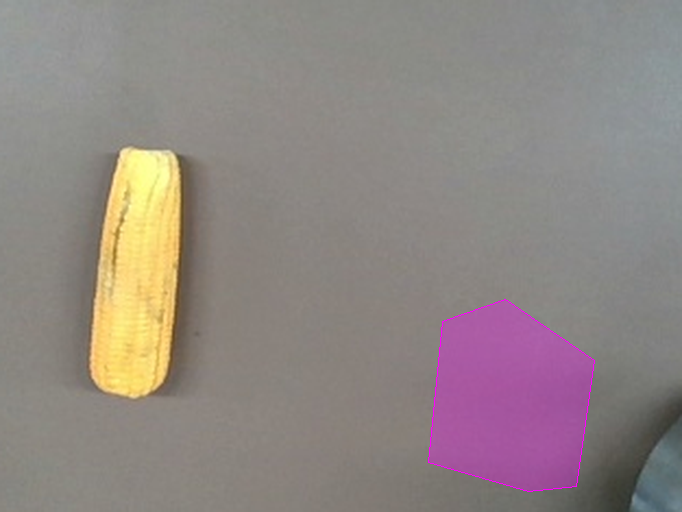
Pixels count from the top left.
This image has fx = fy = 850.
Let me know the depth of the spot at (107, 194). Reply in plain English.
Roughly 53.7 cm from the viewpoint.
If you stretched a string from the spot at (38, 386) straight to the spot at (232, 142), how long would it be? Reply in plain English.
It's about 20.8 cm.
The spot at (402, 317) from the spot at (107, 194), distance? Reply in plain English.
roughly 20.8 cm
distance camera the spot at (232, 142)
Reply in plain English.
I'd estimate 54.1 cm.
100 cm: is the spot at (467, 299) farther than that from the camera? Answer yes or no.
No
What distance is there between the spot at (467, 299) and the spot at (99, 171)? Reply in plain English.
The distance is about 25.4 cm.
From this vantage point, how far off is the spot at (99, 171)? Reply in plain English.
Close to 53.5 cm.
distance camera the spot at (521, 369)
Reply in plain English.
That's 57.3 cm.
